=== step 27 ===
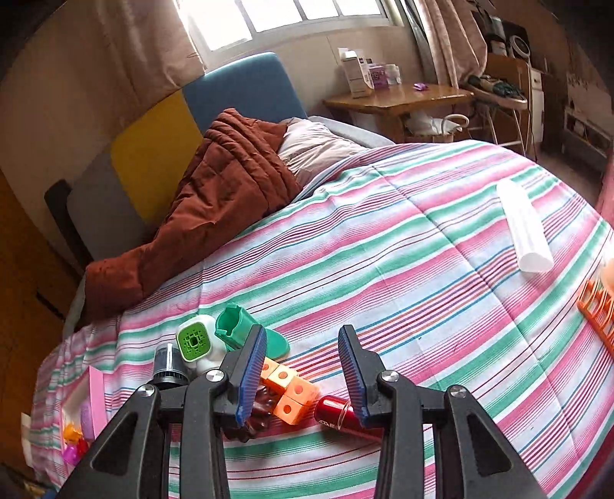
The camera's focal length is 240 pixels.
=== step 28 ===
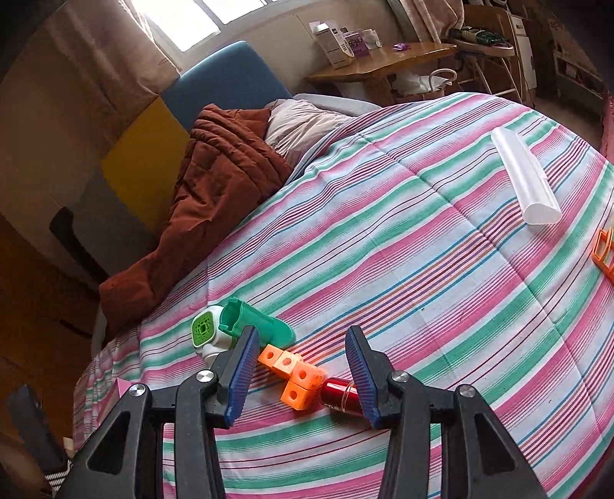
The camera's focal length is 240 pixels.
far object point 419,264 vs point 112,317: point 112,317
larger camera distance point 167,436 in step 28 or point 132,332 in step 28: point 132,332 in step 28
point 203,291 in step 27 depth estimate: 31.8 centimetres
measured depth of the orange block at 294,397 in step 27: 16.9 centimetres
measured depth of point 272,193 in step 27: 38.7 centimetres
